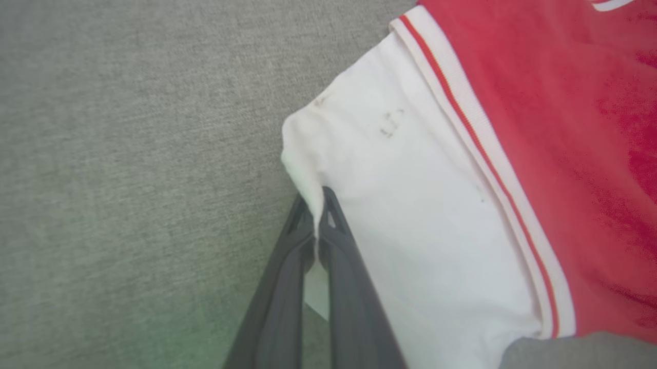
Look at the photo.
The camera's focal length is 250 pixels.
how far between the point at (436, 288) and the point at (395, 167)
(in centimetres) Digits only.
5.4
how far between the point at (197, 247) and the point at (174, 14)
(in centimetres) Digits only.
10.6
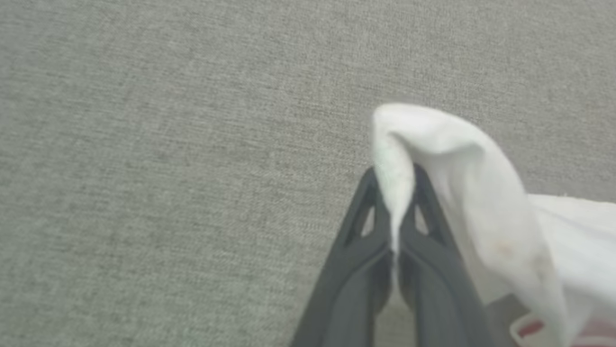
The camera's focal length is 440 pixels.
how far between the point at (592, 84) and the point at (173, 57)
(in centimetres) Digits only.
20.4
how far between the point at (110, 97) and the point at (499, 43)
(in centimetres) Digits only.
18.2
